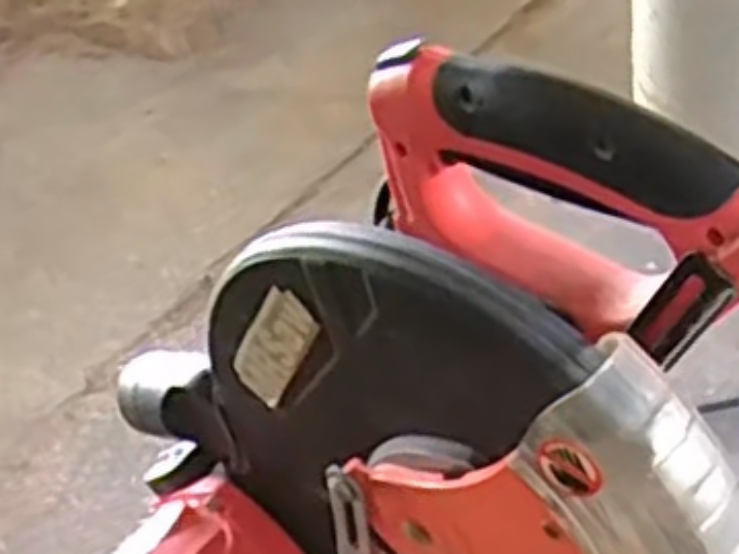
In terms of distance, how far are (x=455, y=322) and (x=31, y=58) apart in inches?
41.06

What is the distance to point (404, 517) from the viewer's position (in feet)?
1.58

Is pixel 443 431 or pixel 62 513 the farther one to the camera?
pixel 62 513

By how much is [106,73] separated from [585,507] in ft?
3.38

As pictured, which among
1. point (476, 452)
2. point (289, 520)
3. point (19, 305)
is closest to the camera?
point (476, 452)

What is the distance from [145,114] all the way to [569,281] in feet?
2.73

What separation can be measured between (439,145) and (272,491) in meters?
0.20

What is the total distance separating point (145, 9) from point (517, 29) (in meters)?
0.39

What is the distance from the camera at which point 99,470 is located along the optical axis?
3.082 ft

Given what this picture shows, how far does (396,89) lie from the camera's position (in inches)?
19.59

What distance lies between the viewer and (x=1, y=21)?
4.444 feet

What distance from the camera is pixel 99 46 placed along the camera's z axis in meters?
1.34

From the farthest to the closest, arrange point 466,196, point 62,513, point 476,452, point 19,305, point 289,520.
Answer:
1. point 19,305
2. point 62,513
3. point 289,520
4. point 466,196
5. point 476,452

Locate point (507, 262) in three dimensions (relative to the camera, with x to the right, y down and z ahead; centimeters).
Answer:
(6.1, -0.6, 52.6)

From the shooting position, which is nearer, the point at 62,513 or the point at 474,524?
the point at 474,524

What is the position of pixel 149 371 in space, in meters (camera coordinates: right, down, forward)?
(-0.107, 0.048, 0.632)

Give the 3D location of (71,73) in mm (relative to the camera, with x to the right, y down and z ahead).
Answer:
(-300, -210, 1327)

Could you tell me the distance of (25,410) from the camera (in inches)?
39.18

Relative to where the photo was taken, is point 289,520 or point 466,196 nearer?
point 466,196

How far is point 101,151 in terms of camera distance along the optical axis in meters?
1.23

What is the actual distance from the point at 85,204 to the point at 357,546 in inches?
28.22

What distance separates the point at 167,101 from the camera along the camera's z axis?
1283 mm

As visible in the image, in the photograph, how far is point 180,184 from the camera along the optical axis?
3.856 ft
